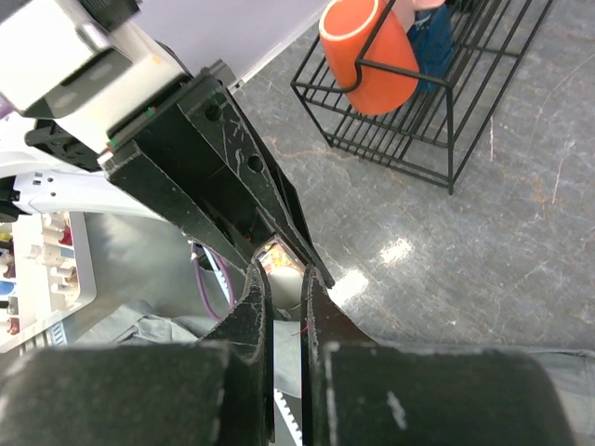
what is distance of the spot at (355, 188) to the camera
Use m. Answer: That's 0.543 metres.
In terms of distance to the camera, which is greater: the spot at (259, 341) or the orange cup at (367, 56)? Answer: The more distant is the orange cup at (367, 56).
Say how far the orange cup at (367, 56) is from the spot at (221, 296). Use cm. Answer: It's about 41.5 centimetres.
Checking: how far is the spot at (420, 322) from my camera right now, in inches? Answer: Close to 18.1 inches.
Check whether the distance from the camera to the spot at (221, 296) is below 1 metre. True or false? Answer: True.
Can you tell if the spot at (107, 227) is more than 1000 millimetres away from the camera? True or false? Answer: False.
